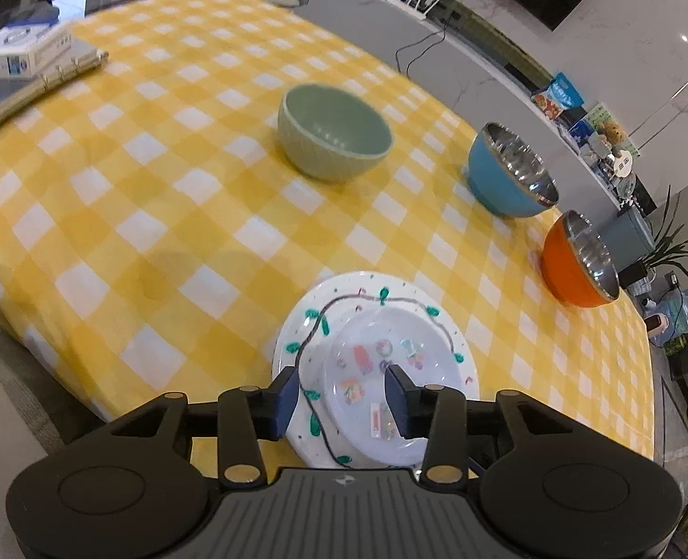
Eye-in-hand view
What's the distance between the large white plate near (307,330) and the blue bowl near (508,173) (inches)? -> 10.1 in
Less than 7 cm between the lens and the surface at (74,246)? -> no
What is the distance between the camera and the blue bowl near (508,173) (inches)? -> 12.0 in
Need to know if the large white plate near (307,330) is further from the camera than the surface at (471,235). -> no
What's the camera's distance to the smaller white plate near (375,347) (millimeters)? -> 204 mm
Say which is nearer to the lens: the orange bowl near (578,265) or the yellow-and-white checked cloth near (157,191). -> the yellow-and-white checked cloth
